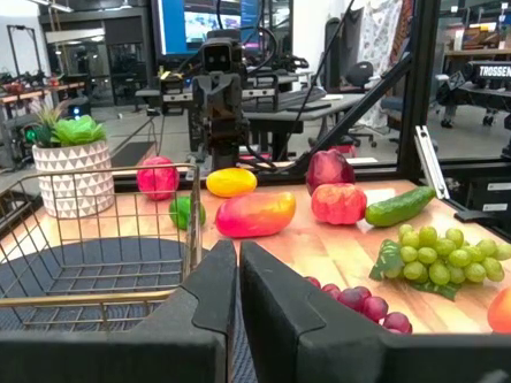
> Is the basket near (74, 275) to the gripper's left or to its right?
left
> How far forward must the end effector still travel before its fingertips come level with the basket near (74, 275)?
approx. 308 millimetres
